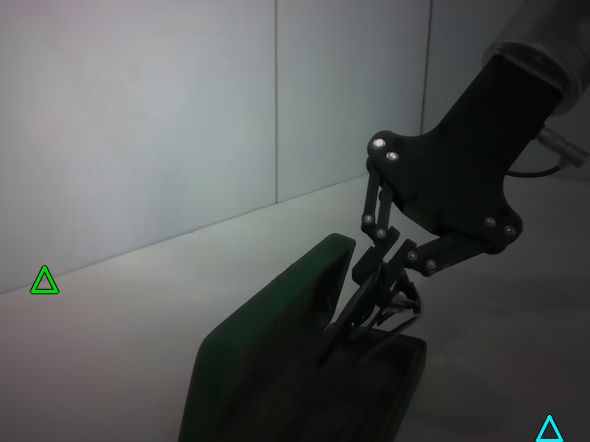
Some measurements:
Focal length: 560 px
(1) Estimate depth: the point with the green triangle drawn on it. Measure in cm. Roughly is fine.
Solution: 47 centimeters.
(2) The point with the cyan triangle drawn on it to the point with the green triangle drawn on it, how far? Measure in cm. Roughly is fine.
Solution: 39 centimeters.
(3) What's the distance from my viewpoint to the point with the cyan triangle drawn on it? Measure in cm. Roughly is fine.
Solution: 30 centimeters.
